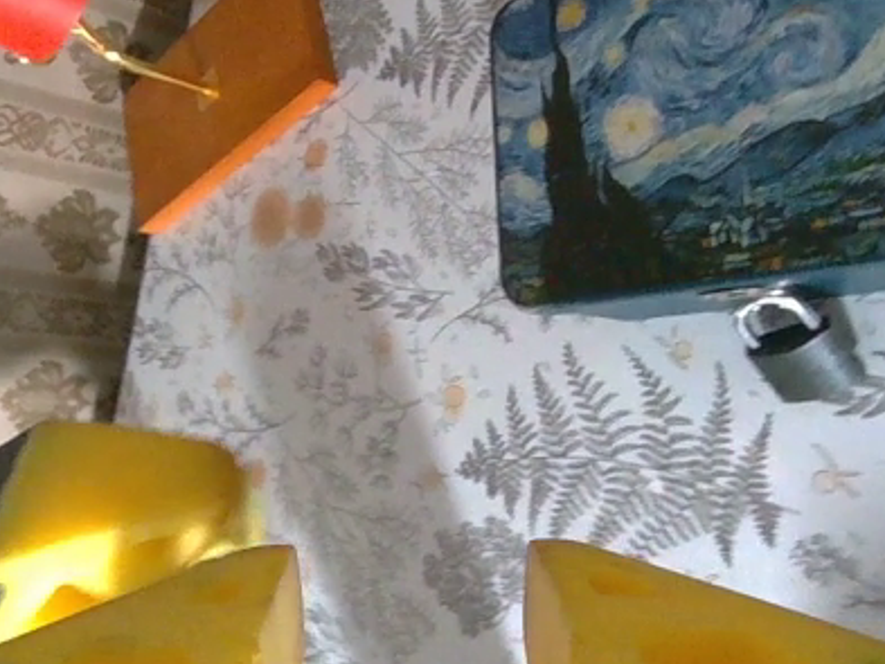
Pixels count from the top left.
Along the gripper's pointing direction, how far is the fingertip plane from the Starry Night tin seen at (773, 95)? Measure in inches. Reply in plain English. The remaining forward travel before the fingers are even with the Starry Night tin seen at (773, 95) is 8.0 inches.
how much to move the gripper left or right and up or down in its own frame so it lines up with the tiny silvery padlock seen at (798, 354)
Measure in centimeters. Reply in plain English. The alignment correction needed for the tiny silvery padlock seen at (798, 354) in the gripper's own frame is 13.9 centimeters right and 9.1 centimeters down.
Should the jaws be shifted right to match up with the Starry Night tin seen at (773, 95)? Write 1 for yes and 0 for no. 1
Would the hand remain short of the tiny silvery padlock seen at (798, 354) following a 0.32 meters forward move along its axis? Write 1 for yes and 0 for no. 0
